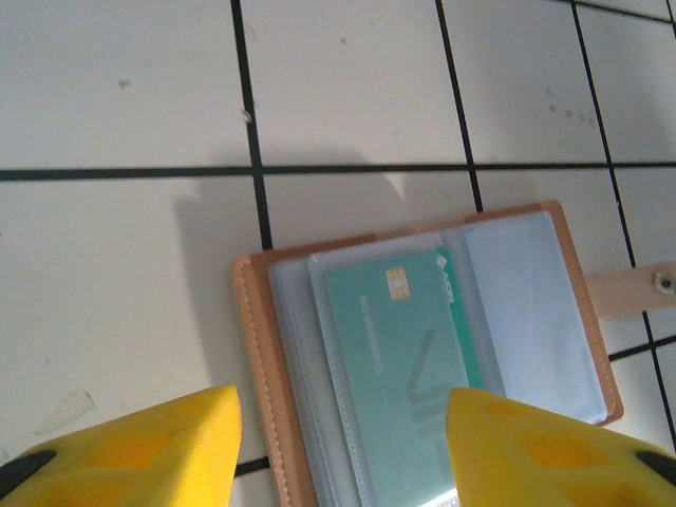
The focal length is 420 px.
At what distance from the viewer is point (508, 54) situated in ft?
0.701

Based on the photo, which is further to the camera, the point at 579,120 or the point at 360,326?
the point at 579,120

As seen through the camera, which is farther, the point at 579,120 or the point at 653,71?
the point at 653,71

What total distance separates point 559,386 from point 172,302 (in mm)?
165

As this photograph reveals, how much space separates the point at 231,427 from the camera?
0.287 feet

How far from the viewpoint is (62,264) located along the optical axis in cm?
12.4

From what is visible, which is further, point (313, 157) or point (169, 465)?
point (313, 157)

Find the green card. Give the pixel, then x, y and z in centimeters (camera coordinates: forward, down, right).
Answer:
[407, 370], at (15.2, 4.2, 2.6)

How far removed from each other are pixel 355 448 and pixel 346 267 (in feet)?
0.201

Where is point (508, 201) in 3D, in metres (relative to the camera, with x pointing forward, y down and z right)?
(0.197, -0.026, 0.082)

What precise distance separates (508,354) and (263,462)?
0.107 meters

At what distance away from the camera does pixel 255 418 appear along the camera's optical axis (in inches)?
5.44

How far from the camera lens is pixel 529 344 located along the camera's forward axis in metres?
0.180

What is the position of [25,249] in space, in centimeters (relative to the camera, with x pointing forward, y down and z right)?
(12.1, -0.2, -9.1)

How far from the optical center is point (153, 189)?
0.451ft

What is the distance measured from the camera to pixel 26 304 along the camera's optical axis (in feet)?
0.391

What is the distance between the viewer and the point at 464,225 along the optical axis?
18.0cm

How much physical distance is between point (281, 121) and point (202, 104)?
29 mm
